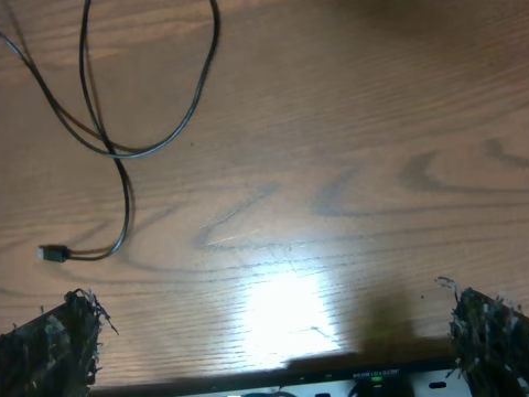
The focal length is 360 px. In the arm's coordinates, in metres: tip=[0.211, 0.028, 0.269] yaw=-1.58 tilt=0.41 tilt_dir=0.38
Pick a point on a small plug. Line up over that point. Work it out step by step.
Small plug: at (51, 253)
Where the gripper would land: (312, 217)
Error right in the image ≈ -0.306 m
Error up in the image ≈ -0.050 m
Image right, in the arm's axes = (cos(yaw), sin(yaw)) = (cos(-1.58), sin(-1.58)) = (-0.009, -1.000)
Image up, in the arm's axes = (-sin(yaw), cos(yaw)) = (1.000, -0.009)
Move = error right · image right + error up · image up = -0.306 · (-0.009, -1.000) + (-0.050) · (1.000, -0.009) = (-0.047, 0.306) m
Target = tip + move = (0.211, 0.028) + (-0.047, 0.306) = (0.164, 0.334) m
Distance to move = √((-0.047)² + 0.306²) = 0.310 m
Lined up before the move (within 0.02 m)? 0.310 ≥ 0.02, so no
